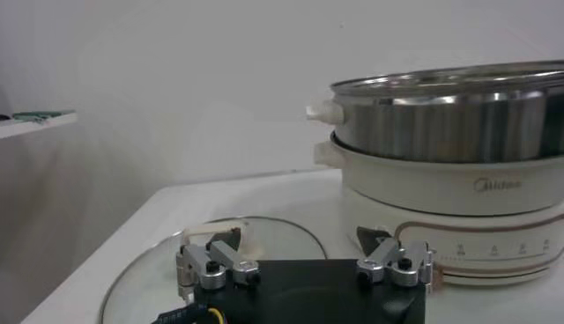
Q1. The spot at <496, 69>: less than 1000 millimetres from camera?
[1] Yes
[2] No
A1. 1

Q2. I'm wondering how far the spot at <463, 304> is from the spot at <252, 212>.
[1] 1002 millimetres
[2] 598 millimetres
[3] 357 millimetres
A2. 3

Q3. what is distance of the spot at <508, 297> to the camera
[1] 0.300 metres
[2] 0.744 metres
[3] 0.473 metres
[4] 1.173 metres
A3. 1

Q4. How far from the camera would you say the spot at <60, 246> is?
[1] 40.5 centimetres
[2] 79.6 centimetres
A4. 2

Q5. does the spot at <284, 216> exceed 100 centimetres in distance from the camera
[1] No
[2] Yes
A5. 1

